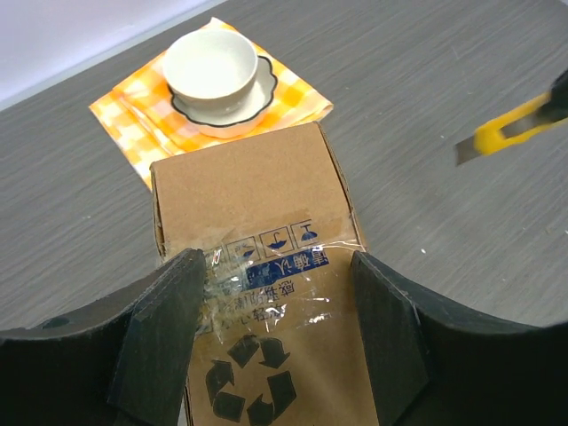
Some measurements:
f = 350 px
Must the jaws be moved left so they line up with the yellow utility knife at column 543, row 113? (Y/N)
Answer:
N
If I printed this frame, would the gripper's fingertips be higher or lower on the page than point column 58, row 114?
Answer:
Lower
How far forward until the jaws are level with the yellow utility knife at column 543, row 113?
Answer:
About 0.11 m
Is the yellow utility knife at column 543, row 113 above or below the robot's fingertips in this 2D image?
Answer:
Above
